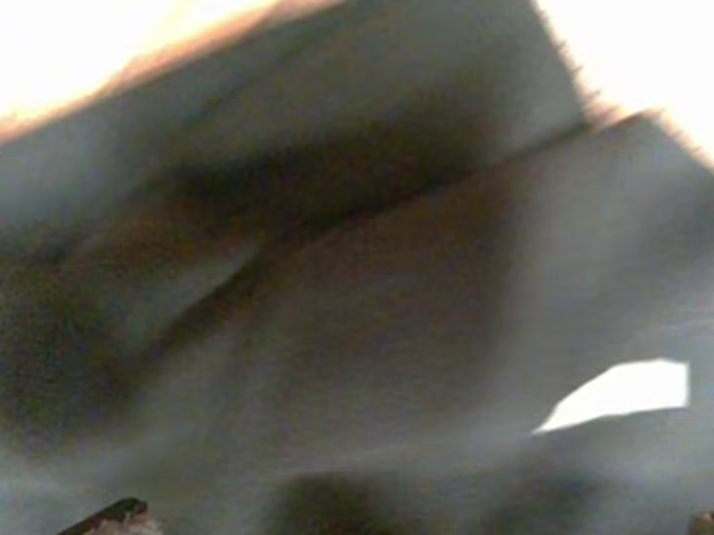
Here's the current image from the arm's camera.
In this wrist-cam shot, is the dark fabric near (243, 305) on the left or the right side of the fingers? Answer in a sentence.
In this image, the dark fabric near (243, 305) sits on the gripper's left.
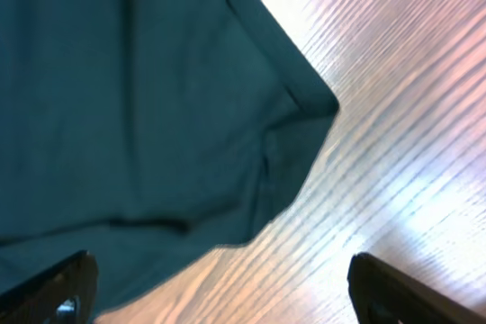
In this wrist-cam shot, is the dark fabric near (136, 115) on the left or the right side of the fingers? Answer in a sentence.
In this image, the dark fabric near (136, 115) sits on the gripper's left.
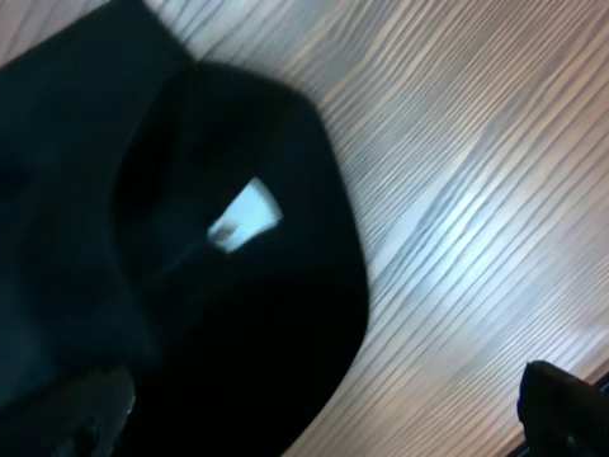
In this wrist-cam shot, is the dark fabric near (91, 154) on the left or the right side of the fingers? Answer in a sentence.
In this image, the dark fabric near (91, 154) sits on the gripper's left.
